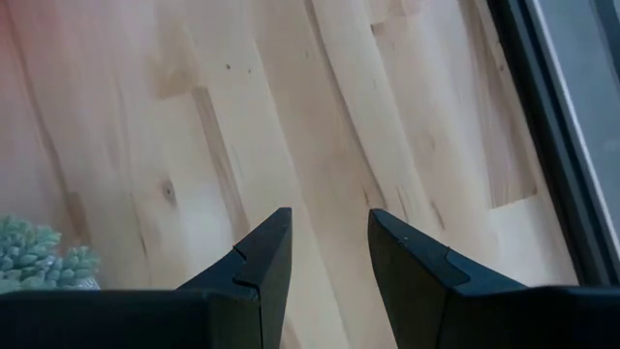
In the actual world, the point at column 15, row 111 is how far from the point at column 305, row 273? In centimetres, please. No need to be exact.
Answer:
24 centimetres.
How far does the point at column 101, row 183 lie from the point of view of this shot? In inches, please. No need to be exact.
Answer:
9 inches.
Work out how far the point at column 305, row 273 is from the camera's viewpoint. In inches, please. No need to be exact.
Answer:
9 inches.
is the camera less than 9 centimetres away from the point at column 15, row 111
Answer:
No.
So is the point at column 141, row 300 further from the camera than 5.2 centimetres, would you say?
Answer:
No.
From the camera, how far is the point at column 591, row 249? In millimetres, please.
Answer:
230 millimetres.
